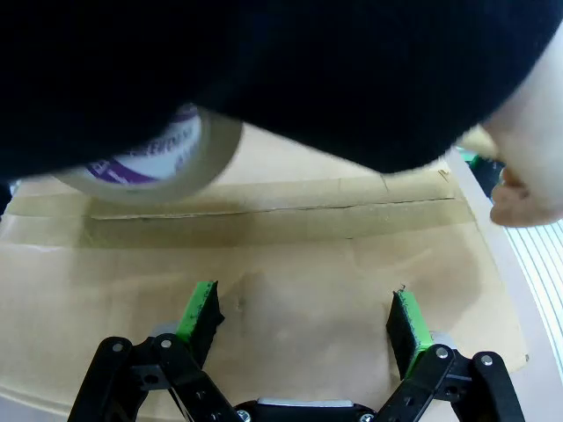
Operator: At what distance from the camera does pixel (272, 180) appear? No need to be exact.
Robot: 349mm
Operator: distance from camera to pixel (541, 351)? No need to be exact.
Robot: 218mm
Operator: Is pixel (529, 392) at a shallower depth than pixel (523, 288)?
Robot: yes
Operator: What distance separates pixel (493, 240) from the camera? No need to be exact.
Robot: 302mm
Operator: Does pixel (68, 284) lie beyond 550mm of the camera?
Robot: no
